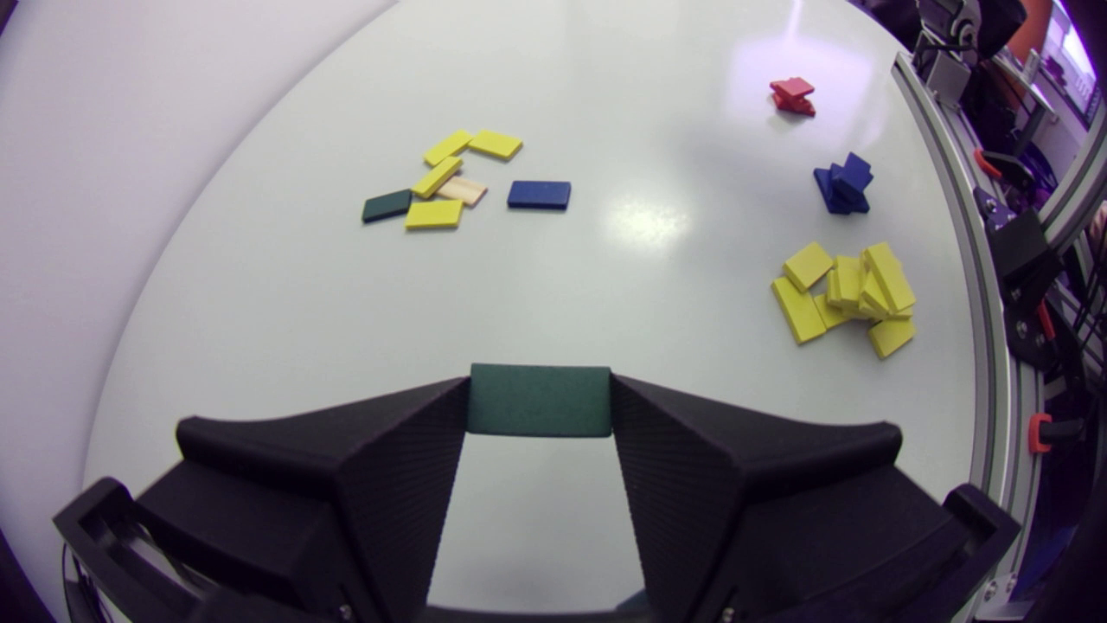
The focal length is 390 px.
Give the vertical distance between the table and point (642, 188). 0.0 cm.
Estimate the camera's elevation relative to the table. 20.5 cm.
